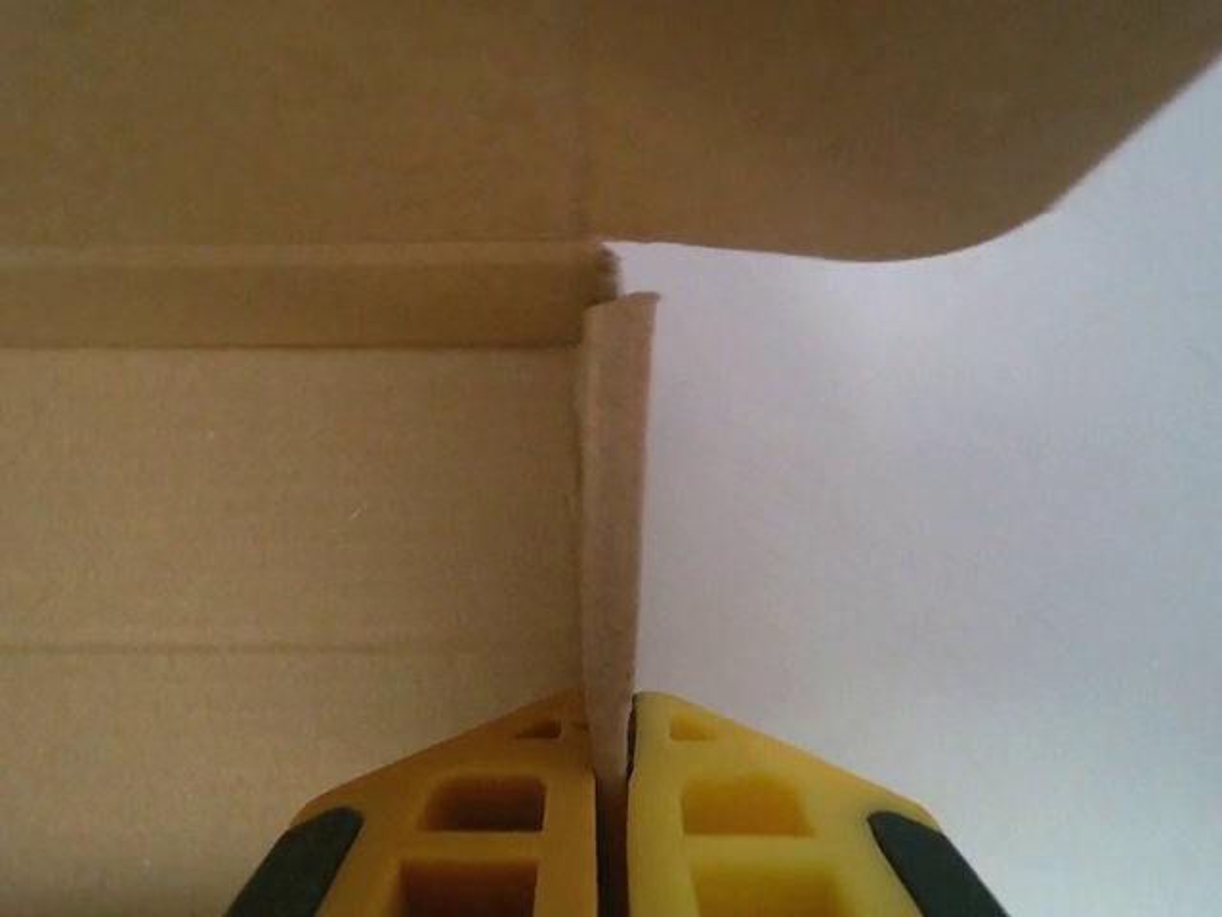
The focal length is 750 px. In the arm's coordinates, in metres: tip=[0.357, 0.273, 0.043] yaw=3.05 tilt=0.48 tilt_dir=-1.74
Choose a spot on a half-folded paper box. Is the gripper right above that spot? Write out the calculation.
Half-folded paper box: pixel (289, 497)
Spot straight below the gripper: (616, 687)
Gap right in the picture ≈ -0.050 m
Gap up in the picture ≈ 0.031 m
Picture right, in the arm's axes = (cos(yaw), sin(yaw)) = (cos(3.05), sin(3.05)) = (-0.996, 0.091)
Picture up, in the arm's axes = (-sin(yaw), cos(yaw)) = (-0.091, -0.996)
Move = gap right × picture right + gap up × picture up = -0.050 × (-0.996, 0.091) + 0.031 × (-0.091, -0.996) = (0.047, -0.035) m
New position = tip + move = (0.357, 0.273) + (0.047, -0.035) = (0.404, 0.238) m
Length of the move = √(0.047² + (-0.035)²) = 0.059 m
Lined up (within 0.02 m)? 0.059 ≥ 0.02, so no
